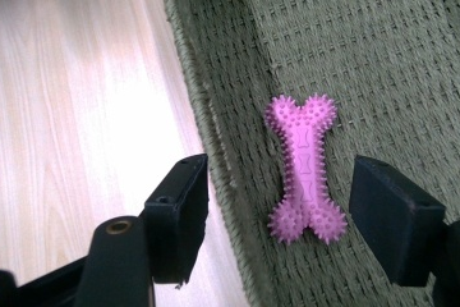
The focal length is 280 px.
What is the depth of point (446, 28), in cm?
25.0
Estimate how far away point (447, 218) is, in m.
0.220
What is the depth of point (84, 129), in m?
0.274
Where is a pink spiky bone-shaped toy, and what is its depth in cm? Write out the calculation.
Pixel: (306, 169)
Edges: (303, 104), (308, 227)
Apparent span = √((308 − 303)² + (227 − 104)²) = 123 px
Real span ≈ 9.5 cm
Distance = focal length × real span / apparent span = 280 × 9.5 / 123 = 21.6 cm
